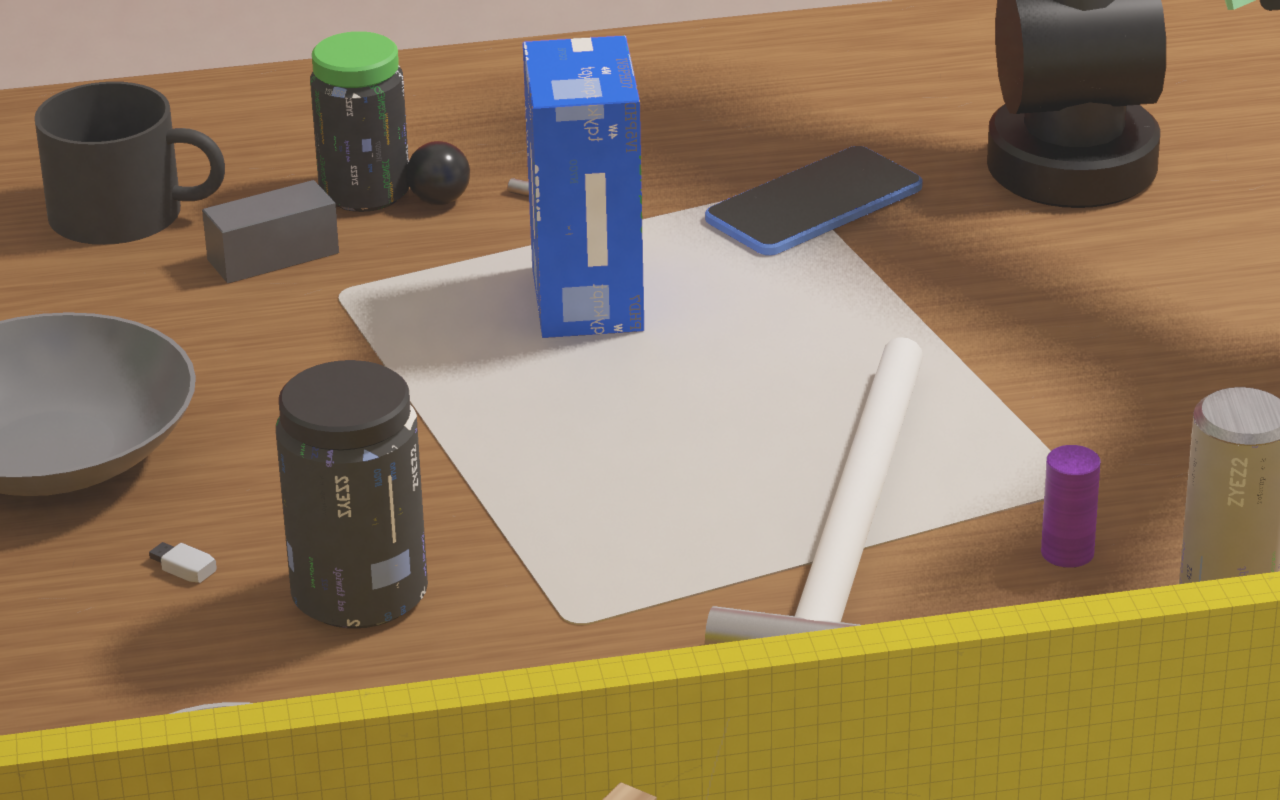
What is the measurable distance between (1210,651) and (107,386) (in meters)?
0.83

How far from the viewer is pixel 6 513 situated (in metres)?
1.91

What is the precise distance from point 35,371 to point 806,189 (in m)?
0.53

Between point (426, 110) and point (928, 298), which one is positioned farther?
point (426, 110)

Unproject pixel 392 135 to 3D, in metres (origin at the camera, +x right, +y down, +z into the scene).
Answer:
(-0.164, -0.175, 2.179)

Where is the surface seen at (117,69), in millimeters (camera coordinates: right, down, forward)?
(-654, -413, 4114)

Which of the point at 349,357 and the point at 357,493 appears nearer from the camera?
the point at 357,493

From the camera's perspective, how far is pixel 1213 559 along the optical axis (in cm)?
175.9

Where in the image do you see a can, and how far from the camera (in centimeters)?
(1233,487), 173.0 centimeters

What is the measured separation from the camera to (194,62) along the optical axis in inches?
162.44

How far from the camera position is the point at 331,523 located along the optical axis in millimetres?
1767

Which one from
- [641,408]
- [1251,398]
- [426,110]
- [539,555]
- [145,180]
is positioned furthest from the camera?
[426,110]

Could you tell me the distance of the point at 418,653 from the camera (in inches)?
70.52

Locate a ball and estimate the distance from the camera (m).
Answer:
[438,173], 2.183 m

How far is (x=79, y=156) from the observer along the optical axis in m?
2.14

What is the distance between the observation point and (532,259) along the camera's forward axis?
83.48 inches

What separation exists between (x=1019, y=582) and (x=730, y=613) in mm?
177

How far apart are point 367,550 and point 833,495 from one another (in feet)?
0.96

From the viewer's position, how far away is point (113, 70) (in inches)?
161.87
